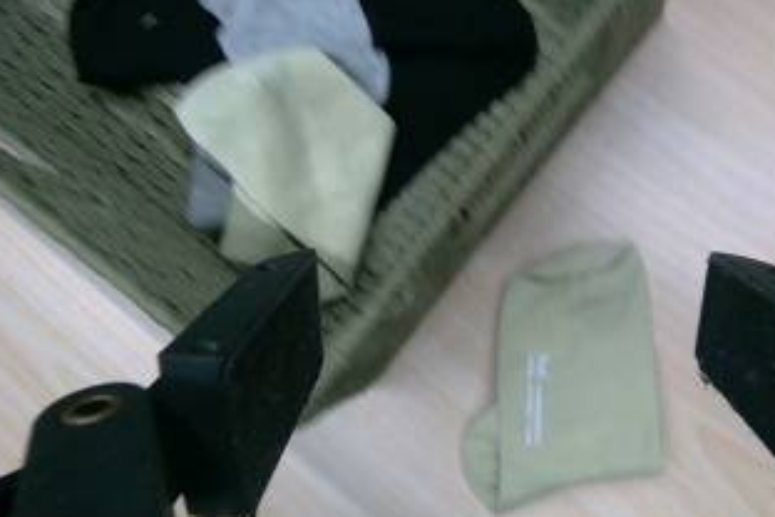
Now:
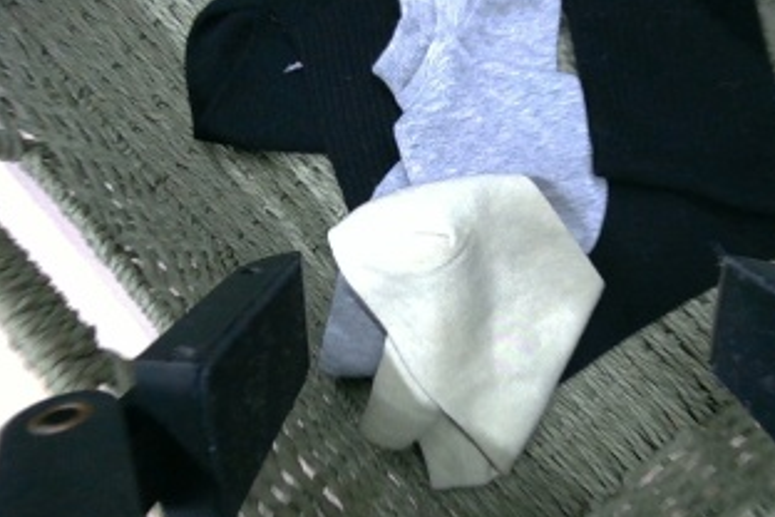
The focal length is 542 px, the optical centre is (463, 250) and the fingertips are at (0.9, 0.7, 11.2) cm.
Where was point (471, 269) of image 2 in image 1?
[282, 113]
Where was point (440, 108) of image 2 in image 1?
[252, 20]
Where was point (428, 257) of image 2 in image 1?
[244, 103]
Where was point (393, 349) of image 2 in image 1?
[237, 187]
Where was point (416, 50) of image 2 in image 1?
out of view
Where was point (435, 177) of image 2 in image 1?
[250, 59]
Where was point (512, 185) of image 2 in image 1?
[306, 54]
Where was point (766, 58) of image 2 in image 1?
out of view
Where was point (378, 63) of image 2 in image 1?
[205, 0]
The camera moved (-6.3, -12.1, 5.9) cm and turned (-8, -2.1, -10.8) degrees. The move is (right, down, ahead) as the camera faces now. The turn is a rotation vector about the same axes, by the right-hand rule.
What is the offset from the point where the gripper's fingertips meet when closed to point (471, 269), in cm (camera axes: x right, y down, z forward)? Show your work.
Same point in image 1: (282, 113)
Lens distortion: small
Corrected for the turn = (282, 113) rotated by (8, 2.1, 10.8) degrees = (332, 0)
Shift in y = 0 - 269 = -269 px
Pixels from centre = 0 - 250 = -250 px
Depth = (focal length * move down - pixels from centre * move ahead) / shift = (542 * (-12.1) - (-250) * 5.9) / (-269) = (-6558.2 - (-1475)) / (-269) = -5083.2 / (-269) = 18.9 cm
Right of the camera = (x - centre x) * depth / focal length = (471 - 463) * 18.9 / 542 = 0.3 cm
Down from the camera = (y - centre y) * depth / focal length = (269 - 250) * 18.9 / 542 = 0.7 cm
From the fingertips = (right, down, depth) - fingertips = (0.3, 0.7, 18.9) - (0.9, 0.7, 11.2) = (-0.6, 0.0, 7.7) cm
Would closing now pinch that exact spot? no
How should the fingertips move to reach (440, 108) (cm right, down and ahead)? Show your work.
Same point in image 1: (252, 20)
Lens distortion: small
Corrected for the turn = (252, 20) rotated by (8, 2.1, 10.8) degrees = (316, -109)
Shift in y = -109 - 108 = -217 px
Pixels from centre = -109 - 250 = -359 px
Depth = (focal length * move down - pixels from centre * move ahead) / shift = (542 * (-12.1) - (-359) * 5.9) / (-217) = (-6558.2 - (-2118.1)) / (-217) = -4440.1 / (-217) = 20.5 cm
Right of the camera = (x - centre x) * depth / focal length = (440 - 463) * 20.5 / 542 = -0.9 cm
Down from the camera = (y - centre y) * depth / focal length = (108 - 250) * 20.5 / 542 = -5.4 cm
From the fingertips = (right, down, depth) - fingertips = (-0.9, -5.4, 20.5) - (0.9, 0.7, 11.2) = (-1.8, -6.1, 9.3) cm
Would closing now pinch that exact spot? no
